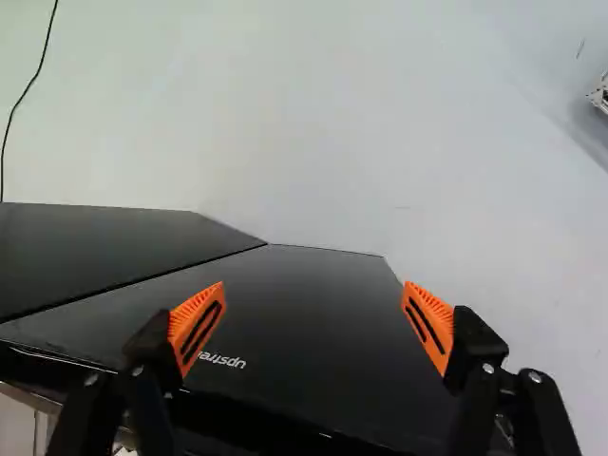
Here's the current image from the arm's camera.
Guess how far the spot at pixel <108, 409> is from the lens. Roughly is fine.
10cm
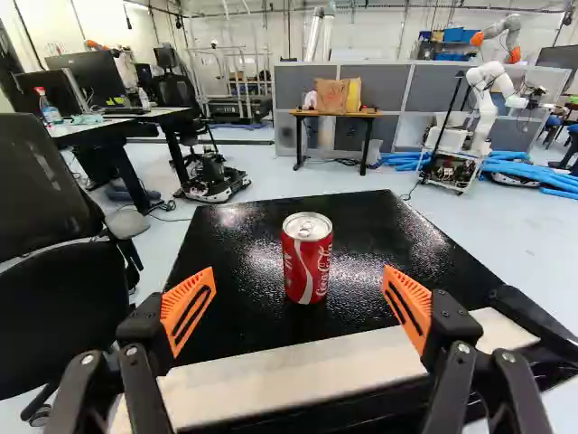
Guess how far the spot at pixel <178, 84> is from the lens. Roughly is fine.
210cm
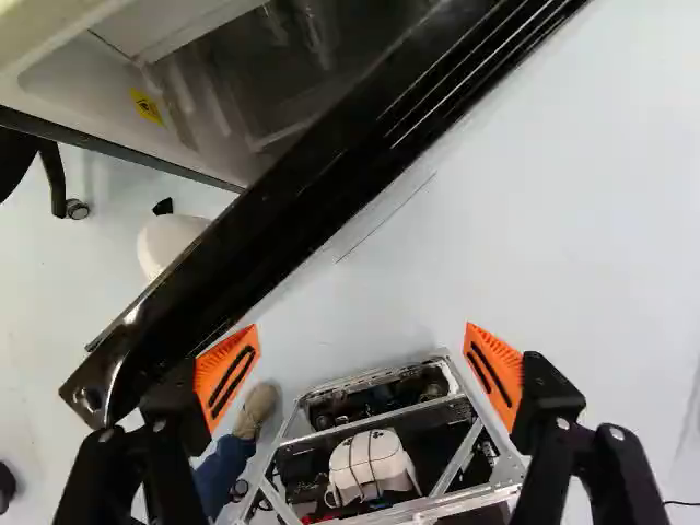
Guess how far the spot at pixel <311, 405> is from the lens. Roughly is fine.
91cm
